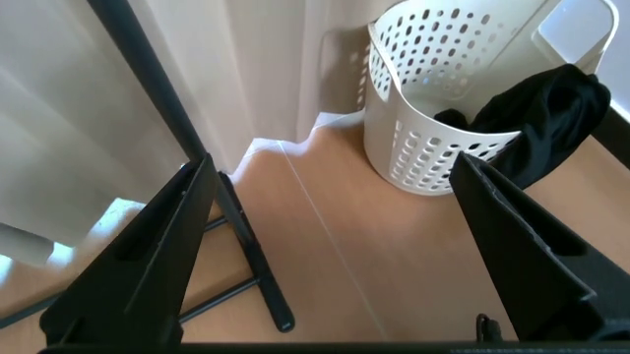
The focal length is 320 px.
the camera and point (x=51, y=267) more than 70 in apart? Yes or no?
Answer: No.
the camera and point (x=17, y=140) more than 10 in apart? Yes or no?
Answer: Yes.
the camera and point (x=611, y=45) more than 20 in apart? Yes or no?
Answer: Yes.
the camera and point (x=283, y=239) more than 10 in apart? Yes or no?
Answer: Yes.
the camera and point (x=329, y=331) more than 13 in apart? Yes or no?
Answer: Yes.
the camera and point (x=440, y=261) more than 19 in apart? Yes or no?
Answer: Yes.
